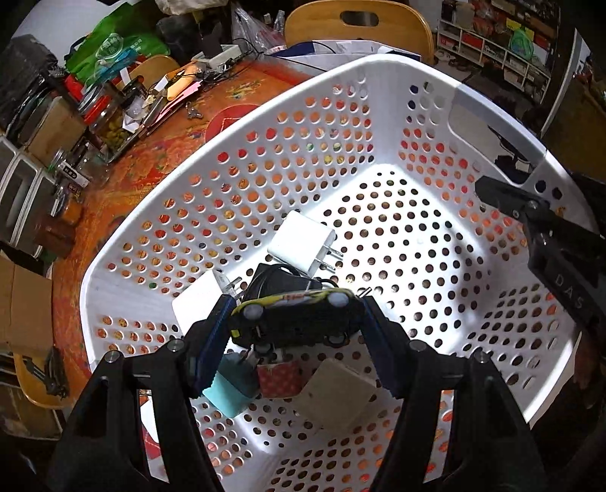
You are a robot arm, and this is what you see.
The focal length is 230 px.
Need depth of point [398, 192] from the camera.
Point [398, 192] is at a depth of 9.7 in.

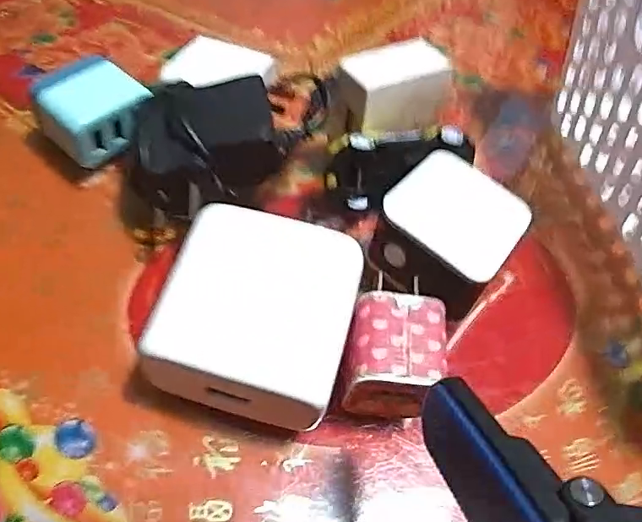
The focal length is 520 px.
Need depth of point [262, 307] from the camera.
Point [262, 307] is at a depth of 6.5 in.

